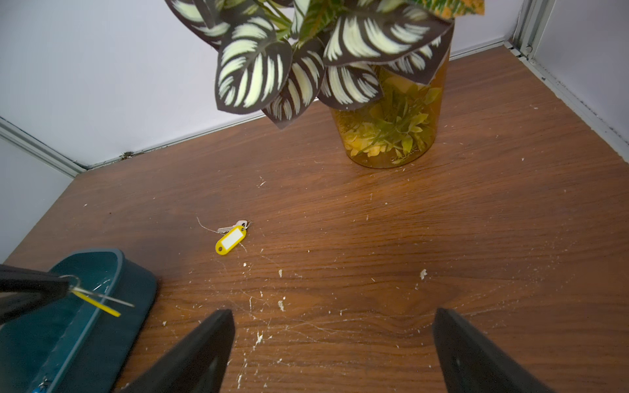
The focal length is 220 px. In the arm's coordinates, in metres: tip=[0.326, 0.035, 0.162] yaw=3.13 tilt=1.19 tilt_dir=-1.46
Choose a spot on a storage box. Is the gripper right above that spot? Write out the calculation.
Storage box: pixel (133, 289)
Where the gripper would land: (381, 365)
Offset right in the image ≈ -0.288 m
Offset up in the image ≈ 0.074 m
Image right, in the arm's axes = (cos(yaw), sin(yaw)) = (cos(3.13), sin(3.13)) = (-1.000, 0.012)
Image up, in the arm's axes = (-sin(yaw), cos(yaw)) = (-0.012, -1.000)
Move = offset right * image right + offset up * image up = -0.288 * (-1.000, 0.012) + 0.074 * (-0.012, -1.000) = (0.287, -0.077) m
New position = tip + move = (0.326, 0.035) + (0.287, -0.077) = (0.613, -0.042) m
Length of the move = sqrt(0.287^2 + (-0.077)^2) = 0.297 m
Lined up (within 0.02 m)? 0.297 >= 0.02, so no
